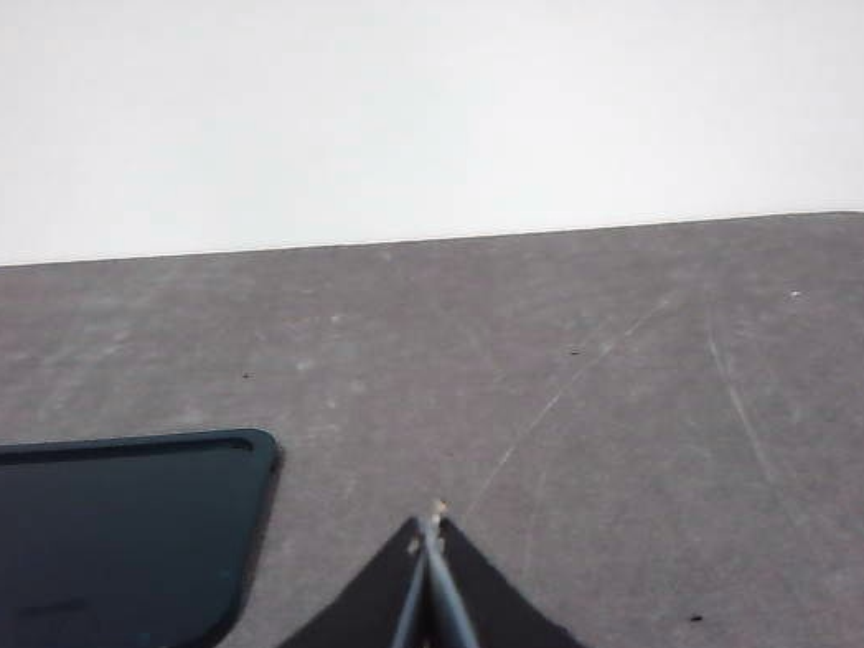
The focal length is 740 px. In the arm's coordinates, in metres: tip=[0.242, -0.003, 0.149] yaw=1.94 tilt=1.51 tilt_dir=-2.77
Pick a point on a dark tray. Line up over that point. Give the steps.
Dark tray: pixel (101, 553)
Where the gripper would land: below the image
Offset right in the image: about -0.153 m
Offset up in the image: about 0.184 m
Image right, in the arm's axes = (cos(yaw), sin(yaw)) = (cos(1.94), sin(1.94)) = (-0.361, 0.933)
Image up, in the arm's axes = (-sin(yaw), cos(yaw)) = (-0.933, -0.361)
Move = offset right * image right + offset up * image up = -0.153 * (-0.361, 0.933) + 0.184 * (-0.933, -0.361) = (-0.116, -0.209) m
Goal = tip + move = (0.242, -0.003) + (-0.116, -0.209) = (0.126, -0.212) m
Distance to move = sqrt((-0.116)^2 + (-0.209)^2) = 0.239 m
Lined up before moving (within 0.02 m)? 0.239 >= 0.02, so no
